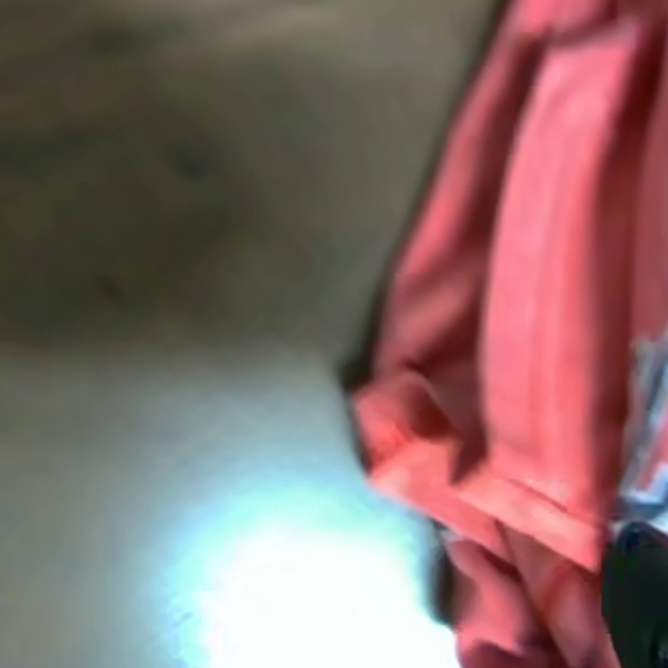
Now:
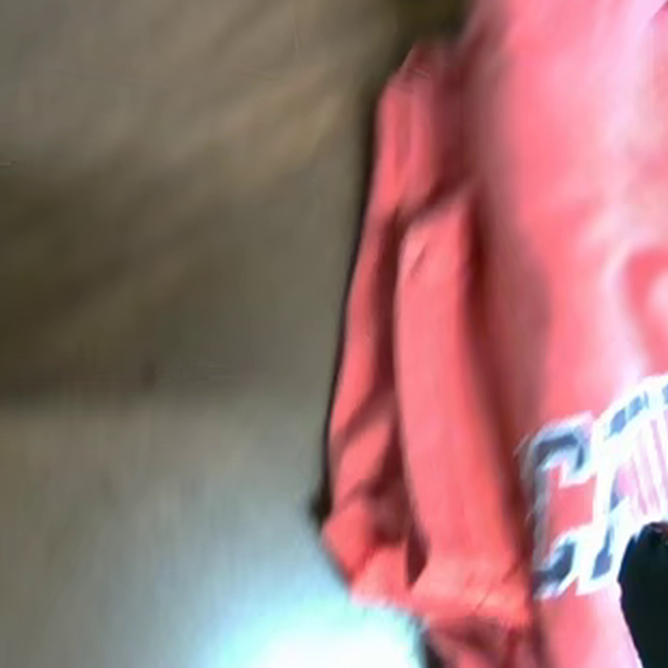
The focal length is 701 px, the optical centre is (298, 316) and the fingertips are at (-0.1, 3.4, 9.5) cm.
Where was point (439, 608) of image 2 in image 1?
[483, 519]
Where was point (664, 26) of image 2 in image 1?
out of view
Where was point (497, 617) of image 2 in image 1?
[557, 546]
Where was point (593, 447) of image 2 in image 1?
out of view
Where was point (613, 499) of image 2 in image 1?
out of view
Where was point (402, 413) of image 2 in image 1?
[492, 277]
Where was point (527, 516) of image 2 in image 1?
[627, 432]
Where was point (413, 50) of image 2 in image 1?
out of view
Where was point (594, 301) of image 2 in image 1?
out of view
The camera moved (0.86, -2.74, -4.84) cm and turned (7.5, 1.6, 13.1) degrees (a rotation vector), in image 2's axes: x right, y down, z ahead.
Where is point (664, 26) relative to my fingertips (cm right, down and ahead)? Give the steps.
Match in image 1: out of view, so can't triangulate
Estimated depth ~ 21.6 cm
Right of the camera ~ 11.4 cm
Down from the camera ~ -9.1 cm
From the fingertips = (right, down, depth) - fingertips = (11.4, -9.1, 21.6) - (-0.1, 3.4, 9.5) = (11.5, -12.5, 12.1) cm
Between the fingers? no
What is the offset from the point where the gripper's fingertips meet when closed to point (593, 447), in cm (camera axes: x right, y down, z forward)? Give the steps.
Match in image 1: out of view, so can't triangulate
Estimated depth ~ 20.2 cm
Right of the camera = (x - centre x) * depth / focal length = (593 - 298) * 20.2 / 701 = 8.5 cm
Down from the camera = (y - centre y) * depth / focal length = (447 - 316) * 20.2 / 701 = 3.8 cm
From the fingertips = (right, down, depth) - fingertips = (8.5, 3.8, 20.2) - (-0.1, 3.4, 9.5) = (8.6, 0.4, 10.7) cm
Between the fingers? no
